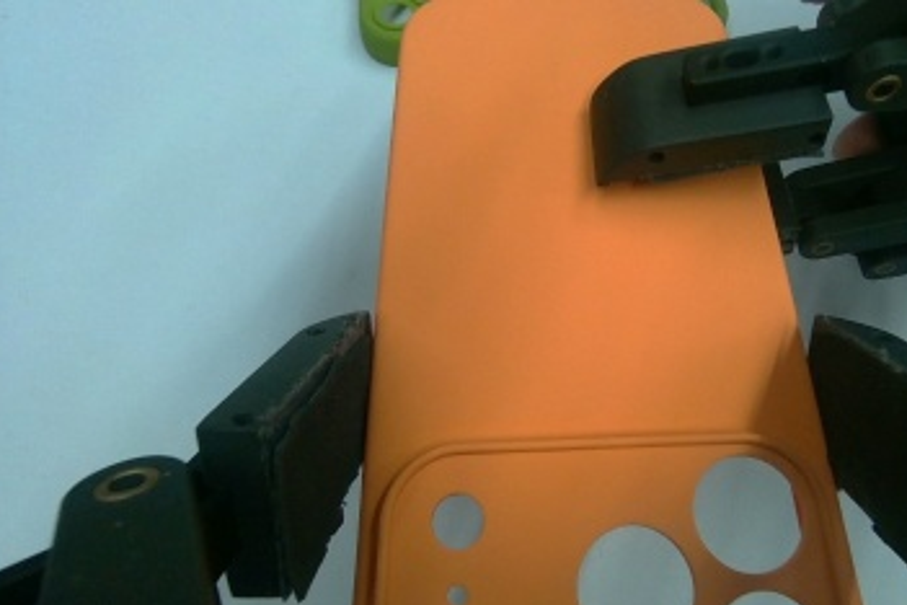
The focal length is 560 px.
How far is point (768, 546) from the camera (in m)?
0.160
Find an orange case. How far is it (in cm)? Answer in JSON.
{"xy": [590, 368], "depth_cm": 8.0}
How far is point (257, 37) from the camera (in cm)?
21.8
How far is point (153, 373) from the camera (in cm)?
16.5
